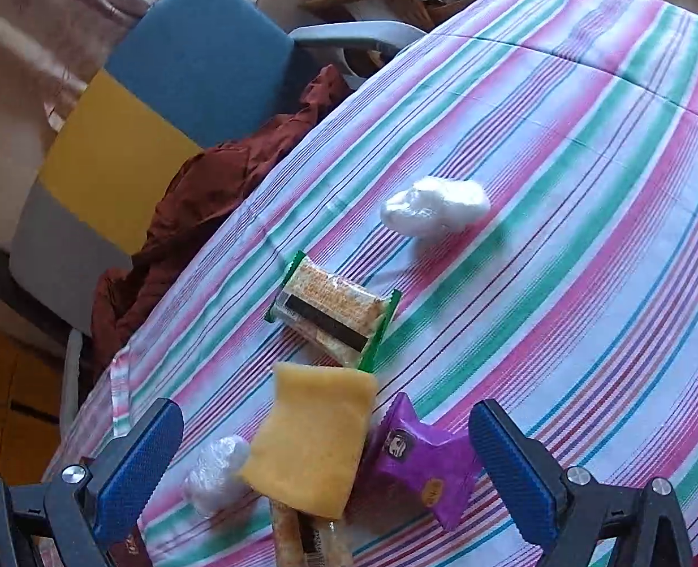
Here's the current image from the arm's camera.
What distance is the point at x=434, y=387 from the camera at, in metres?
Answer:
0.187 metres
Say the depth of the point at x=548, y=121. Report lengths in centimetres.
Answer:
21.3 centimetres
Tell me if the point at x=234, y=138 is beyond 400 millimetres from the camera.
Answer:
yes
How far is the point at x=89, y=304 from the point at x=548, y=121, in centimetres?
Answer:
122.0 centimetres
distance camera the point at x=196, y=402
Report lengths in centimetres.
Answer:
30.0 centimetres
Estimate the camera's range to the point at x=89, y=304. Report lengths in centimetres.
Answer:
89.8 centimetres
